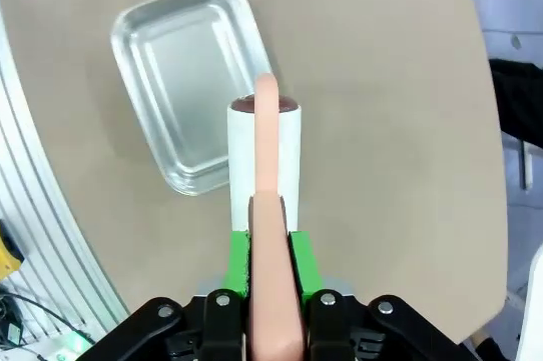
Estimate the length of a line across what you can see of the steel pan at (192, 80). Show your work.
Real size ≈ 13.2 cm
Edges: (135, 112), (268, 62)
Size in the image = √((268 − 135)² + (112 − 62)²) = 142 px
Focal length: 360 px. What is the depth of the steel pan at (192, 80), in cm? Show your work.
Depth = focal length × real size ÷ size in the image = 360 × 13.2 ÷ 142 = 33.5 cm
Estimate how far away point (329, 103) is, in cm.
41.2
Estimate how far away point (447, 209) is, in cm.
49.5
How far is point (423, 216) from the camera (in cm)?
48.5
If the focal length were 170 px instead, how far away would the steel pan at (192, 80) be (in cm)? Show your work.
Depth = focal length × real size ÷ size in the image = 170 × 13.2 ÷ 142 = 15.8 cm
